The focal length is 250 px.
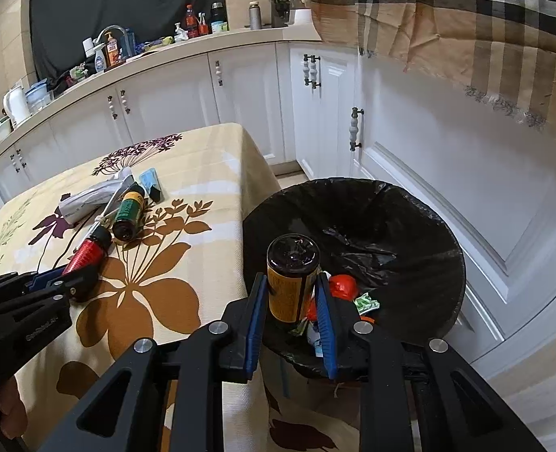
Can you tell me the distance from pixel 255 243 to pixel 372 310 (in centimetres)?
18.1

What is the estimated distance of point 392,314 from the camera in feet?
0.897

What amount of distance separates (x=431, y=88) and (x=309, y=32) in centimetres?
50.6

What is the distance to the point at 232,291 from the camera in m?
0.151

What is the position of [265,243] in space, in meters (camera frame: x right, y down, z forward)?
(-0.016, 0.023, 0.320)

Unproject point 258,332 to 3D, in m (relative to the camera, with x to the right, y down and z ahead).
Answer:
(-0.008, 0.039, 0.086)

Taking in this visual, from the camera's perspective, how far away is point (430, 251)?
27.3cm

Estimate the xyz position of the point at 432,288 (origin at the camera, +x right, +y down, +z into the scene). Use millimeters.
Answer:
(174, 73, 238)

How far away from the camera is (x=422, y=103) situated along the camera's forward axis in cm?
33.4

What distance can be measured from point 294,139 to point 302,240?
1.185 meters

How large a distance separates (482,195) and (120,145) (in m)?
1.314

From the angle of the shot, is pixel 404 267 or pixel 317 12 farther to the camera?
pixel 317 12

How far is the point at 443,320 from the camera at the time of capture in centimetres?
18.4

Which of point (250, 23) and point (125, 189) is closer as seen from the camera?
point (125, 189)

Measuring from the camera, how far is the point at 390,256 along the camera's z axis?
1.116 ft

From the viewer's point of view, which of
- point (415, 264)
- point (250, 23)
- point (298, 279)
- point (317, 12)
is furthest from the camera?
point (250, 23)

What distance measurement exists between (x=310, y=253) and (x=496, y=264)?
13.81 inches

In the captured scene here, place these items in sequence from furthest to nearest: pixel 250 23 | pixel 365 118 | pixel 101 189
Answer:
1. pixel 250 23
2. pixel 365 118
3. pixel 101 189

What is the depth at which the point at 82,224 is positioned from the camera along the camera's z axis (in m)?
0.226

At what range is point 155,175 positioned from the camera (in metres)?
0.266

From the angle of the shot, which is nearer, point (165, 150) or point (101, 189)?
point (101, 189)

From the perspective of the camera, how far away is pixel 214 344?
0.239 feet

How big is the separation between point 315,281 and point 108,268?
175 mm
